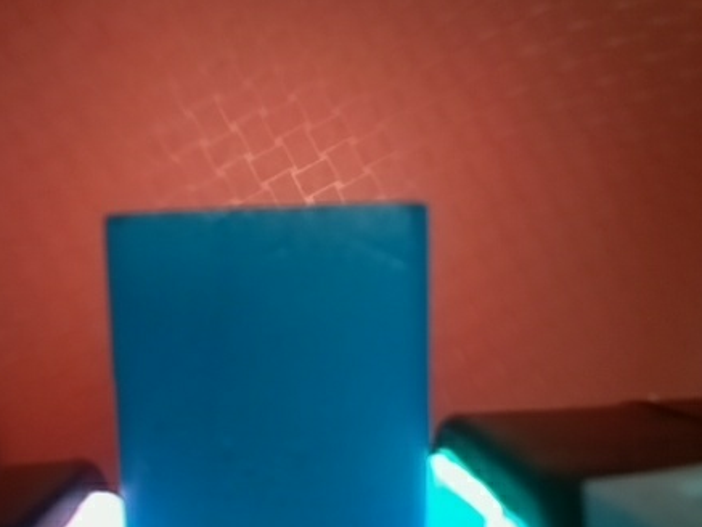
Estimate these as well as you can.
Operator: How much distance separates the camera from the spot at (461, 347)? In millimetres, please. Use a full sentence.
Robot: By my estimate, the spot at (461, 347) is 149 mm from the camera.
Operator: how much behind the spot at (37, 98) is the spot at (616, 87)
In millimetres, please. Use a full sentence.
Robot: The depth of the spot at (616, 87) minus the depth of the spot at (37, 98) comes out to 30 mm.
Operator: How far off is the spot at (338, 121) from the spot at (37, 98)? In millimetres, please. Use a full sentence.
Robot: The estimated distance from the spot at (338, 121) to the spot at (37, 98) is 80 mm.
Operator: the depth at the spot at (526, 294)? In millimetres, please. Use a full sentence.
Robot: Measured from the camera, the spot at (526, 294) is 153 mm away.
